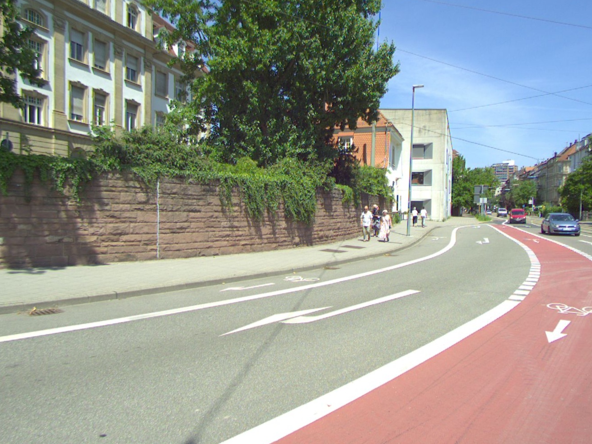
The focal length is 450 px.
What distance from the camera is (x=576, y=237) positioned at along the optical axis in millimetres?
25957

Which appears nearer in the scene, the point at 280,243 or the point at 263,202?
the point at 263,202

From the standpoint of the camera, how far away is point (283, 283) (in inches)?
387

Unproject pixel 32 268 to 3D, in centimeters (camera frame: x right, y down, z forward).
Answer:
(-596, 102, 996)

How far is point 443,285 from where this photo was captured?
31.4ft

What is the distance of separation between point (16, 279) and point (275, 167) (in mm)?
11708

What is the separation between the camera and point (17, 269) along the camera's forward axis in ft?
32.2

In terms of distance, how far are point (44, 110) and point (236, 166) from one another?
2252 centimetres

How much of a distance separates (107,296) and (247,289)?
2.63 meters

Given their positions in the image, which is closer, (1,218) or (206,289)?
(206,289)

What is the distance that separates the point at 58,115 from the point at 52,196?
24.3 meters

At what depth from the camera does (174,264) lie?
11.4 metres

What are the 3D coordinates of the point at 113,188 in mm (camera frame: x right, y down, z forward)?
(-4705, -845, 11424)

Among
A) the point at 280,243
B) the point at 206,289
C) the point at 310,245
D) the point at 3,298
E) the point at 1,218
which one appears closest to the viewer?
the point at 3,298

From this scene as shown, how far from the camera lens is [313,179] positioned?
706 inches

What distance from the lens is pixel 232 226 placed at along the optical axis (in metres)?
14.2

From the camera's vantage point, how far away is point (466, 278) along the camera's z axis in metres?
10.6

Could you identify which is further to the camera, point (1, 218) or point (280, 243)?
point (280, 243)

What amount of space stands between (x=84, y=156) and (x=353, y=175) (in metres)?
17.5

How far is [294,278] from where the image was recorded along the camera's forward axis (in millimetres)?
10594

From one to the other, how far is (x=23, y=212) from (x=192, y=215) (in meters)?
4.38

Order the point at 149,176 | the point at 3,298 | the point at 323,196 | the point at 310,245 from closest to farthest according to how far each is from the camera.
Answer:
1. the point at 3,298
2. the point at 149,176
3. the point at 310,245
4. the point at 323,196

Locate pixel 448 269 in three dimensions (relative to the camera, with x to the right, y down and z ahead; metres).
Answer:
(4.10, 1.24, 12.23)
